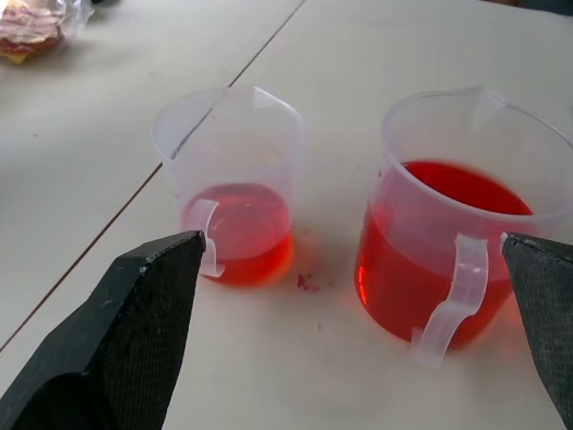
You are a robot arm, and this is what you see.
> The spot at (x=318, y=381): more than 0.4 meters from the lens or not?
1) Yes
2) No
2
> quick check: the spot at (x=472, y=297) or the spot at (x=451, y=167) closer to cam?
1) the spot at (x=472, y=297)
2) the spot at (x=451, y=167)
1
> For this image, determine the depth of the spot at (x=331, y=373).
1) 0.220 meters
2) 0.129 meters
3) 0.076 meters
1
